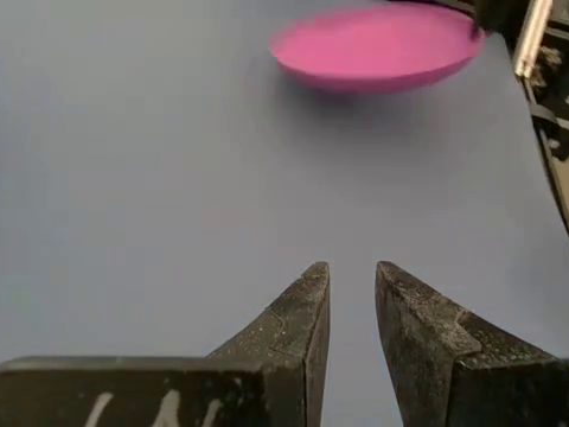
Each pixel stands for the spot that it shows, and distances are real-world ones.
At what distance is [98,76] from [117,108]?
0.050m

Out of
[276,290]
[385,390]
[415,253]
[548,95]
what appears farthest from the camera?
[548,95]

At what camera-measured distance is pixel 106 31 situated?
40.9 cm

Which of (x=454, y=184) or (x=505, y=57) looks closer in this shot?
(x=454, y=184)

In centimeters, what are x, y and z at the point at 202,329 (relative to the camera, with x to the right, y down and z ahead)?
(-4.8, 6.9, 23.2)

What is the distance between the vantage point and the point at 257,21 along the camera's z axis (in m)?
0.463

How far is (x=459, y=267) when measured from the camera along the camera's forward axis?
0.918ft

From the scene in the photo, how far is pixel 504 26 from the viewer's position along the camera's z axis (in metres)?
0.540

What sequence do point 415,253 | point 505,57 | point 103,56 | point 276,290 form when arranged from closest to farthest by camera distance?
point 276,290
point 415,253
point 103,56
point 505,57

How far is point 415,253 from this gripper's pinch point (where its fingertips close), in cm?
19.4

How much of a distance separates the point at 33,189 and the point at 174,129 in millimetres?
111

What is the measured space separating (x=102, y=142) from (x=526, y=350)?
32.5 centimetres

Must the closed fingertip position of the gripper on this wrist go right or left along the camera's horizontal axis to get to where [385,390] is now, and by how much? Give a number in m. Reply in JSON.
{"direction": "right", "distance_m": 0.040}

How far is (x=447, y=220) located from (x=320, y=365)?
0.264 m

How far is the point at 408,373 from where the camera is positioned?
75 millimetres

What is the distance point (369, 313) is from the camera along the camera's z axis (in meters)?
0.249

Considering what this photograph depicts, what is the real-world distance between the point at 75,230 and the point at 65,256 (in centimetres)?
2.0

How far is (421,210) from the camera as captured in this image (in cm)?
31.2

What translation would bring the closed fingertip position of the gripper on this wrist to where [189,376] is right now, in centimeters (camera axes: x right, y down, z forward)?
(-2.8, -0.6, -7.3)

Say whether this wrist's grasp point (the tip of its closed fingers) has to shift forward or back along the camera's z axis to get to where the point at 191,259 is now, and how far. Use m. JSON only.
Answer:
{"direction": "forward", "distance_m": 0.152}

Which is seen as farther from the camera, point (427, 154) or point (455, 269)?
point (427, 154)

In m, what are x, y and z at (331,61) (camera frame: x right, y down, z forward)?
(0.044, -0.141, 0.353)

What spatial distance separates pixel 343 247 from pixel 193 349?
0.122m

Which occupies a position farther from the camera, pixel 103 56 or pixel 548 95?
pixel 548 95

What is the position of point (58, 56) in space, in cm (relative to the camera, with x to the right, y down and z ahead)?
(-20.8, -14.6, 37.5)

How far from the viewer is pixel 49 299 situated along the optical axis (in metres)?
0.234

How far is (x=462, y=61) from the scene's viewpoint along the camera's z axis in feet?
0.982
